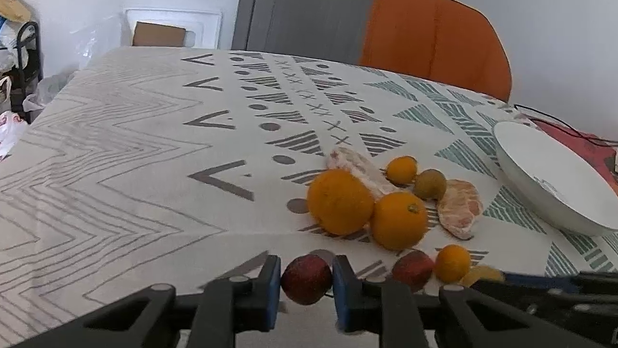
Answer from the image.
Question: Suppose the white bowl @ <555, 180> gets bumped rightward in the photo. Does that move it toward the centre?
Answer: no

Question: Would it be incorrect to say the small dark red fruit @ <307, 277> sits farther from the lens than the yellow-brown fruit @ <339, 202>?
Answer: yes

